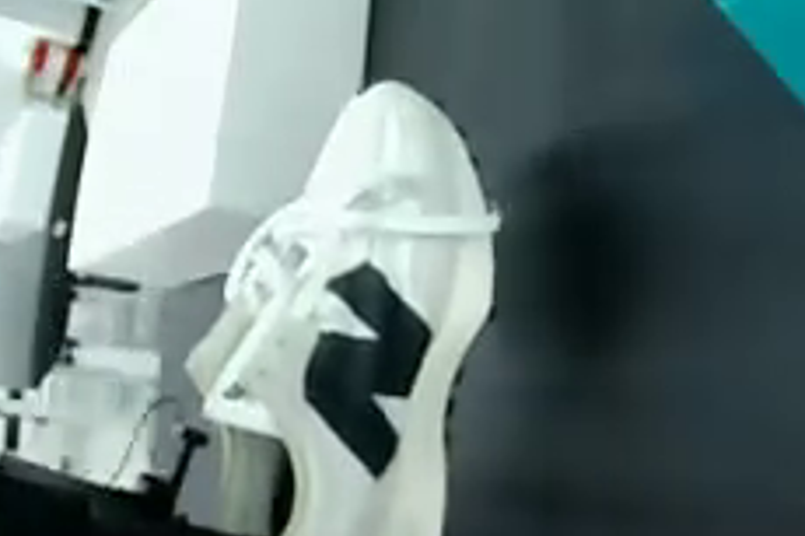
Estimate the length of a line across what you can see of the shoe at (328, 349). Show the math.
True span: about 12.6 cm
Edges: (215, 326), (455, 376)
Span in pixels = sqrt((455 - 215)^2 + (376 - 326)^2) = 245 px
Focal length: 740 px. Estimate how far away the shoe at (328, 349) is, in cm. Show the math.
Distance = focal length * true span / span in pixels = 740 * 12.6 / 245 = 38.1 cm
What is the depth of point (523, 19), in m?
0.509
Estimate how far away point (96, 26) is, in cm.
463.8
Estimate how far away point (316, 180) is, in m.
0.400
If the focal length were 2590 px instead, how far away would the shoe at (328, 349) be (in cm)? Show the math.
Distance = focal length * true span / span in pixels = 2590 * 12.6 / 245 = 133.2 cm
